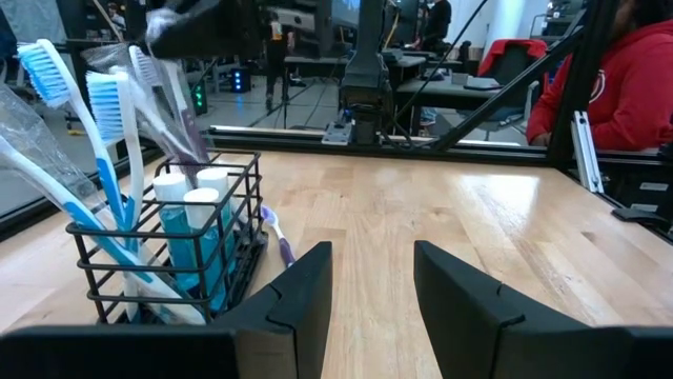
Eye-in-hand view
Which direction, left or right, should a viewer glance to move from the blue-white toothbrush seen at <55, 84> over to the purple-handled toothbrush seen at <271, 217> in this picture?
Right

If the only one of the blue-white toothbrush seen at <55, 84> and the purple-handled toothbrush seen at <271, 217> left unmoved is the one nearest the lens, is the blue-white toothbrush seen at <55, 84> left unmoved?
Yes

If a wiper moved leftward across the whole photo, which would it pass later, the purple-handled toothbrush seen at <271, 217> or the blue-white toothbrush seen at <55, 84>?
The blue-white toothbrush

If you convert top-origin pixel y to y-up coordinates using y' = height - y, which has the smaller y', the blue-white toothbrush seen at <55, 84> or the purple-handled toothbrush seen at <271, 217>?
The purple-handled toothbrush

